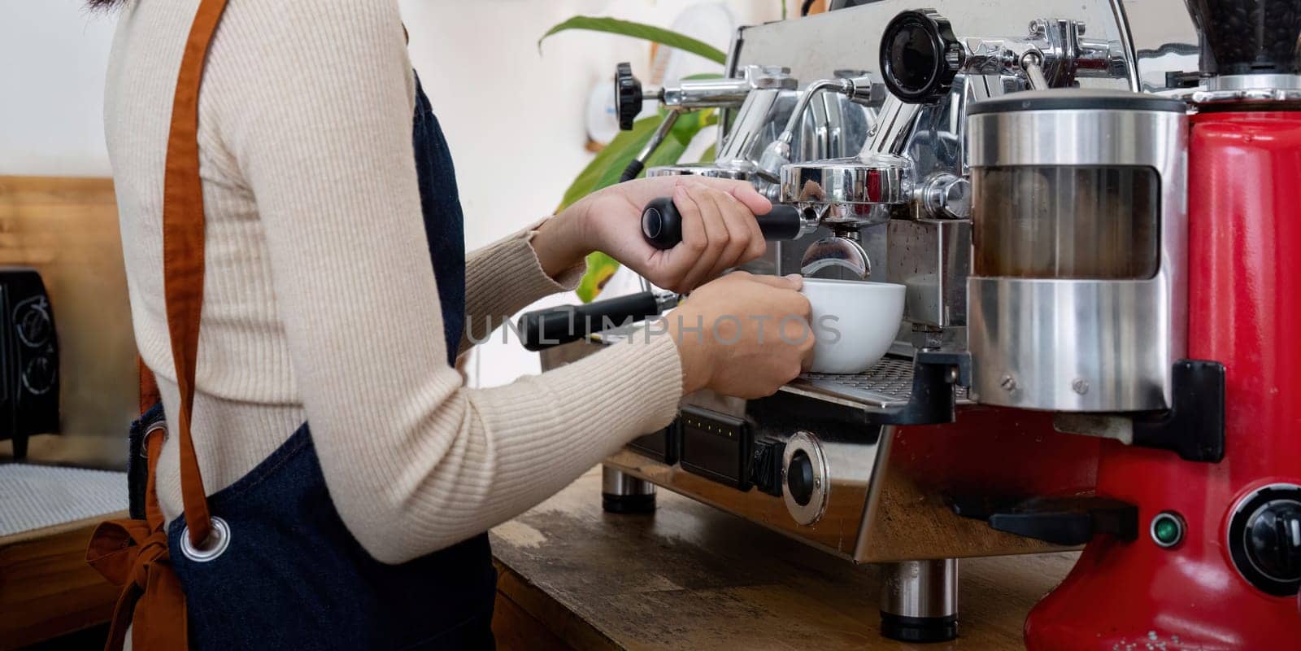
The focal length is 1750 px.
Does the camera see point column 619, row 422 at a greater distance than the machine foot at column 920, row 600?
Answer:
no
Tell me how far into the scene the white ceramic cup sits, measured from the camera. In meters, please.
Answer:
1.40 m
For my depth test, please say which of point column 1156, row 31 and point column 400, row 233 is the farther object.
Answer:
point column 1156, row 31
Find the depth of point column 406, row 269. In meters, please.
Answer:
1.14 m
